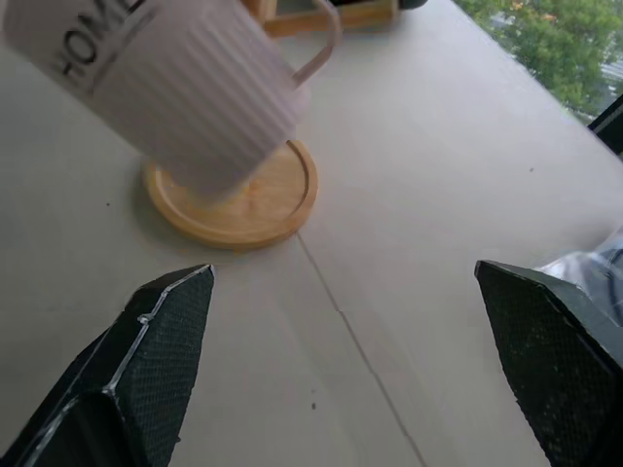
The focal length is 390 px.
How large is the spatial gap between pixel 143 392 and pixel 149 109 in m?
0.123

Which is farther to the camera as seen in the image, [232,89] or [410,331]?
[410,331]

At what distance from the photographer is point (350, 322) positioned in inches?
9.96

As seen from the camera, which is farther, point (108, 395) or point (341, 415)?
point (341, 415)

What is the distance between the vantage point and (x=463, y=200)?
13.10 inches

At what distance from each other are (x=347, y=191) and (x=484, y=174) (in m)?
0.143

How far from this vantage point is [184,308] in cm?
8.2

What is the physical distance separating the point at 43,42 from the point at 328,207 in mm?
204

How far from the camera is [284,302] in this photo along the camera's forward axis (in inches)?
9.97

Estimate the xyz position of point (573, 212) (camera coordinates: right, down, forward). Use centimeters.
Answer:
(24.8, -1.9, 34.9)

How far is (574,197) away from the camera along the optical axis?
0.362 meters

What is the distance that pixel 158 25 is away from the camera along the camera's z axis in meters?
0.132

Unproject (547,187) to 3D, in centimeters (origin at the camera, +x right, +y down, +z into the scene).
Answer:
(23.2, -4.4, 36.3)

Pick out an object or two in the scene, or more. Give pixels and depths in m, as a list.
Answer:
- mug [196,97]: 0.152 m

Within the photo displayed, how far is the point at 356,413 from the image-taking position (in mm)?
223

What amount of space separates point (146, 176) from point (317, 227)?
0.418 feet

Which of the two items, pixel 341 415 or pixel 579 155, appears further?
pixel 579 155

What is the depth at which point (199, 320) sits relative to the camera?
3.62 inches
